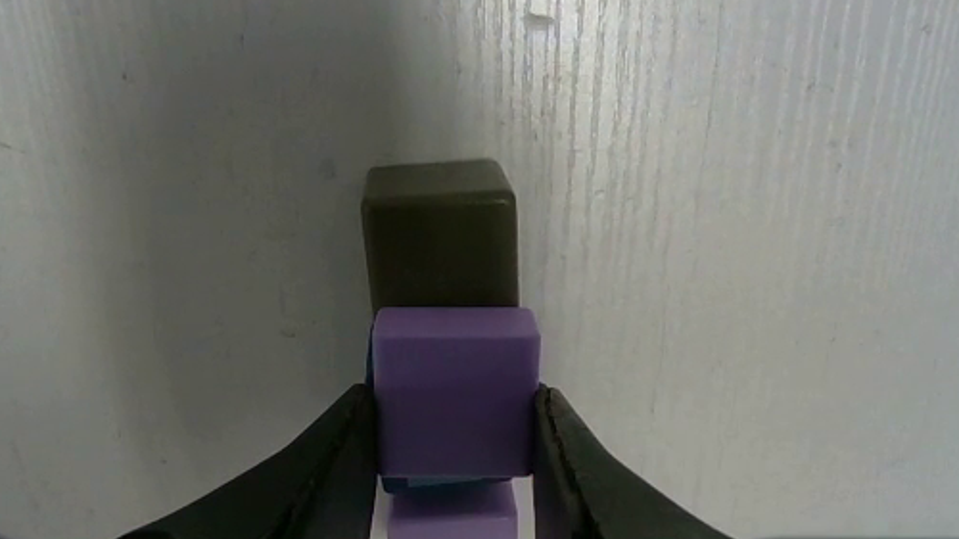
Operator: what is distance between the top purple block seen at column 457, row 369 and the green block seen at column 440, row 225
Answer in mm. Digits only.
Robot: 27
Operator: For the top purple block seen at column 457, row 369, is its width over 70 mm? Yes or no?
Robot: No
